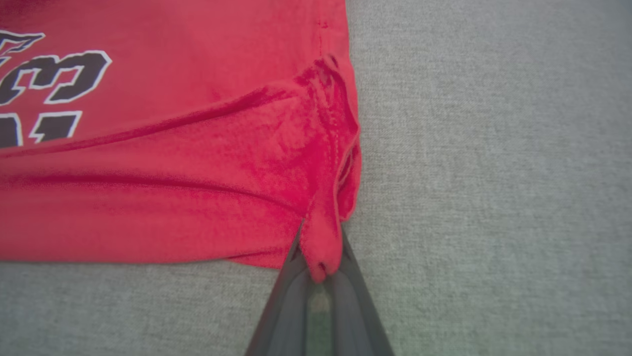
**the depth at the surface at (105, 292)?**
85 millimeters

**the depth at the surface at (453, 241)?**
87 millimeters

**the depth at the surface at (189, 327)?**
79 millimeters

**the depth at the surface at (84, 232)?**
92 millimeters

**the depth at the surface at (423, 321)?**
76 millimeters

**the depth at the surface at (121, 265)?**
89 millimeters

